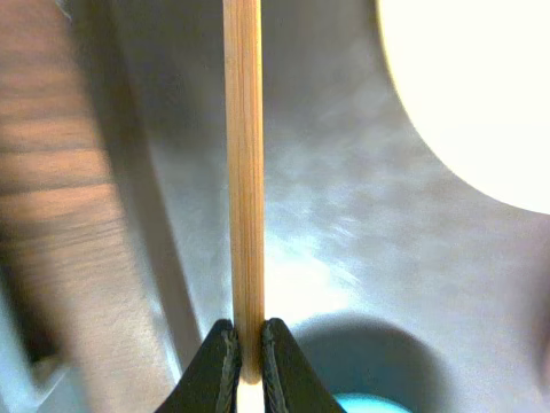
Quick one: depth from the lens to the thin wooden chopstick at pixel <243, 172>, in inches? roughly 3.4 in
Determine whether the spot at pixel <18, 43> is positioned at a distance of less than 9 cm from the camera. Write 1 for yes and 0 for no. 0
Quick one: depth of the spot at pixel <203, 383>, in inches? roughly 2.4 in
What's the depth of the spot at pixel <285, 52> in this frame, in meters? roughly 0.139 m
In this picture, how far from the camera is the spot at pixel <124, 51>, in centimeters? roughly 12.9 cm
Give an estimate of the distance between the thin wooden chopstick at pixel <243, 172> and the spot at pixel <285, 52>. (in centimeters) roughly 7.4 cm
